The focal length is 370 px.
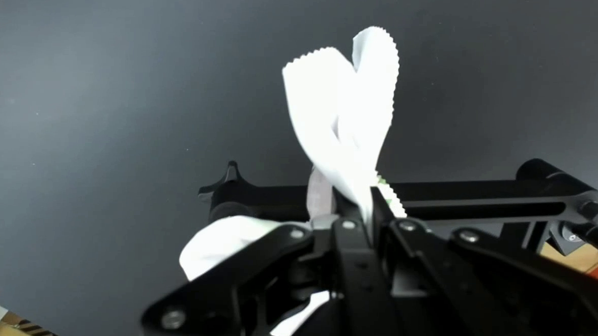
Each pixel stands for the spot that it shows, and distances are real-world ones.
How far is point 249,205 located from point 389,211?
0.099m

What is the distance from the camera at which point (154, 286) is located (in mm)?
509

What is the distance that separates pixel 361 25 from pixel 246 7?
12.4cm

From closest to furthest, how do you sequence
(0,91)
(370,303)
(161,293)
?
1. (370,303)
2. (0,91)
3. (161,293)

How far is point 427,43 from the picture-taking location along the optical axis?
0.421 meters

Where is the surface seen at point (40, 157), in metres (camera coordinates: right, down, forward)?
(-0.295, -0.012, 0.421)

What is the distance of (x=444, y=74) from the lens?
0.438 meters

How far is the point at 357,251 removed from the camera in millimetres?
106

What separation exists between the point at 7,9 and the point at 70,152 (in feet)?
0.501

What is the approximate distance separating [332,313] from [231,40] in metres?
0.358

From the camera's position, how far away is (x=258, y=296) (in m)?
0.102

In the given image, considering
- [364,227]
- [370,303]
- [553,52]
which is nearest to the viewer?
[370,303]

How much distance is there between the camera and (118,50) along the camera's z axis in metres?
0.386

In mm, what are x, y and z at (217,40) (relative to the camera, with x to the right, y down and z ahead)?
(-87, -135, 393)

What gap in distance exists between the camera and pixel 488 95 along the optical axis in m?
0.455

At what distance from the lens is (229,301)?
0.090 m

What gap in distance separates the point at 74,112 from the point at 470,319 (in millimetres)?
442

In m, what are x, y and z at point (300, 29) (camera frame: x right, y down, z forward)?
(0.001, -0.148, 0.398)

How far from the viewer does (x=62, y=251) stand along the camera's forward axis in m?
0.473

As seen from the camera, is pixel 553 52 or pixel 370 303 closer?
pixel 370 303

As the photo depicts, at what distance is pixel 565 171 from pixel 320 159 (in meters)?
0.494

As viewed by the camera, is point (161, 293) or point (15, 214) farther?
point (161, 293)

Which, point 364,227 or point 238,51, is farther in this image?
point 238,51
